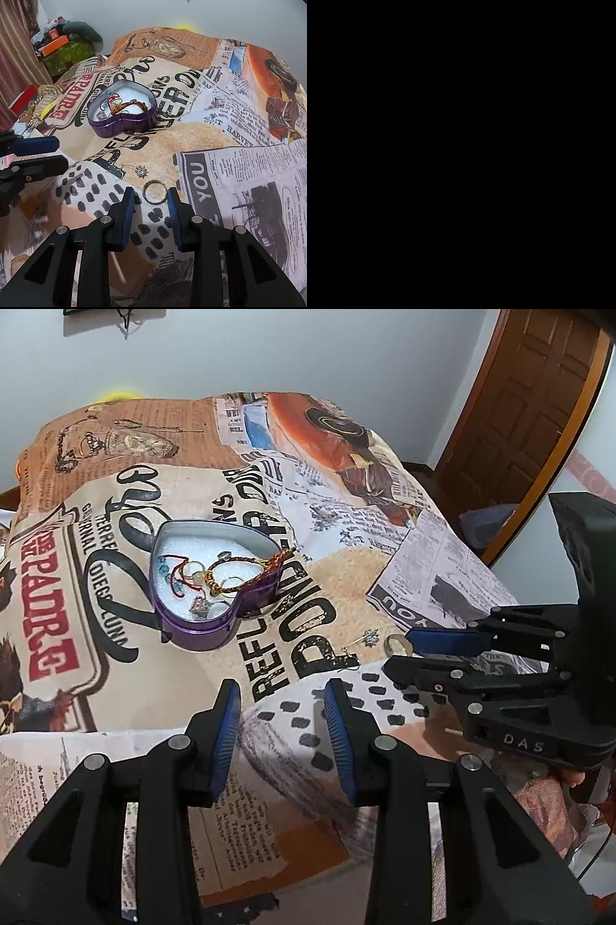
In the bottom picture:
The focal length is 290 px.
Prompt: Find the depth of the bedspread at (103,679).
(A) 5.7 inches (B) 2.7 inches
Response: (A)

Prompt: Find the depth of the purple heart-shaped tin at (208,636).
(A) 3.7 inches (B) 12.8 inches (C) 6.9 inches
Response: (C)

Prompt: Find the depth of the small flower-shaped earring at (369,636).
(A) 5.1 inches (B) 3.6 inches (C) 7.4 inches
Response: (C)

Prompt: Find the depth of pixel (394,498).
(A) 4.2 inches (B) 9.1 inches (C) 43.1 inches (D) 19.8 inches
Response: (D)

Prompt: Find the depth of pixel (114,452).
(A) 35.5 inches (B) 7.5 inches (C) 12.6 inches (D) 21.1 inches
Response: (C)

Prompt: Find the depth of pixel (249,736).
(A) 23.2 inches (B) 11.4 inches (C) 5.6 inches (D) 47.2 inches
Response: (C)

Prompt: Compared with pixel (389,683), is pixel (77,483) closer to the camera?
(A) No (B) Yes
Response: (A)

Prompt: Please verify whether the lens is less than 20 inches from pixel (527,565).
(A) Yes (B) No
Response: (B)

